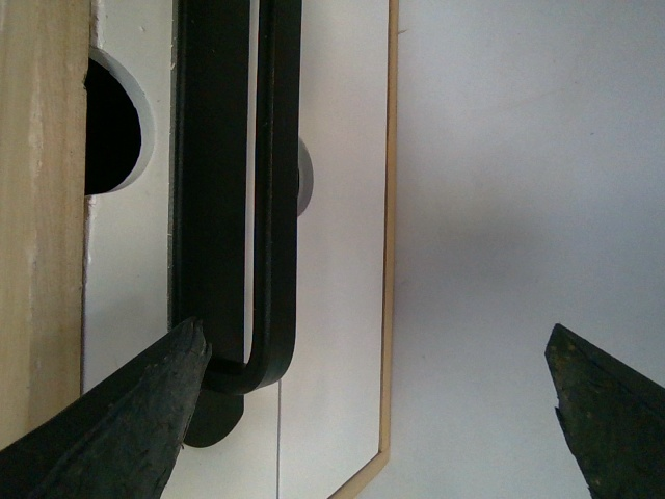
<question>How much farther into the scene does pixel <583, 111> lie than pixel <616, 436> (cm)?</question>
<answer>13.7 cm</answer>
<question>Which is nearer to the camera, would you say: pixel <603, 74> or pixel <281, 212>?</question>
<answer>Pixel <281, 212></answer>
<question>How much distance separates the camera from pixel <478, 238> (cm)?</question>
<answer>24.5 cm</answer>
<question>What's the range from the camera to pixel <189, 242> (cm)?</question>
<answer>12.8 cm</answer>
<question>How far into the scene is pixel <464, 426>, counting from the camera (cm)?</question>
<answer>24.9 cm</answer>
